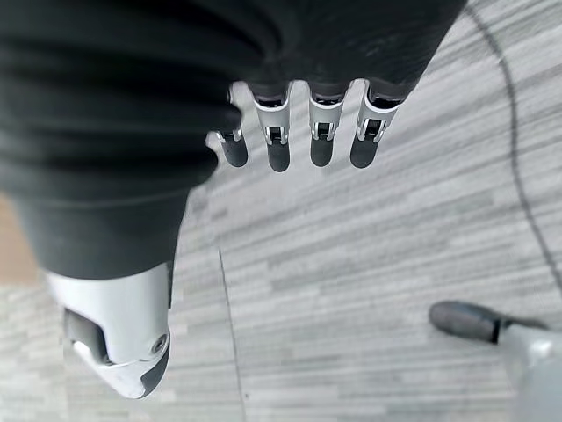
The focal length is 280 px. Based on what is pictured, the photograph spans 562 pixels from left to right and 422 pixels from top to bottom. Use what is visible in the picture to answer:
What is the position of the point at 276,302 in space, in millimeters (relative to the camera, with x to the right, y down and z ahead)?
(22, 205, 717)

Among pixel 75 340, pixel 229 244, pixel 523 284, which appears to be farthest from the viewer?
pixel 229 244

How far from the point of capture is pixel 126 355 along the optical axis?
15.0cm

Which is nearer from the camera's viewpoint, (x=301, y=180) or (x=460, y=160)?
(x=460, y=160)

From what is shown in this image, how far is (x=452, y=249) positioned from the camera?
0.520 metres

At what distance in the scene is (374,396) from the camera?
0.586 meters

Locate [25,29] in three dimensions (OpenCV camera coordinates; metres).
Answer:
(-0.054, -0.043, 0.061)

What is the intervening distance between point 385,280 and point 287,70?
59.1 cm

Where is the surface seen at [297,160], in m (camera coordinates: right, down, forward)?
(0.077, -0.163, 0.718)

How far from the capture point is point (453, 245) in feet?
1.705

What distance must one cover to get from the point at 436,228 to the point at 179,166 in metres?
0.582

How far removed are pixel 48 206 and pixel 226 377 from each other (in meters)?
0.835

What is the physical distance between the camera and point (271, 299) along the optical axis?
0.724 meters

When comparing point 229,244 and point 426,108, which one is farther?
point 229,244

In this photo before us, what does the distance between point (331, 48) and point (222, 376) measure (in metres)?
0.872

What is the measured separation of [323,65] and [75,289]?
0.126m

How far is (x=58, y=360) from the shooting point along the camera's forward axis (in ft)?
4.107

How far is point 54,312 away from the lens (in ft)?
4.323

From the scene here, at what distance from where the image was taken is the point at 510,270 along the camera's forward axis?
473 millimetres

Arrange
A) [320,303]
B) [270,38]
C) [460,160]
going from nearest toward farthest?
[270,38] < [460,160] < [320,303]

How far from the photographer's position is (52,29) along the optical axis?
0.153ft

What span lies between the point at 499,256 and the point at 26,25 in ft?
2.062
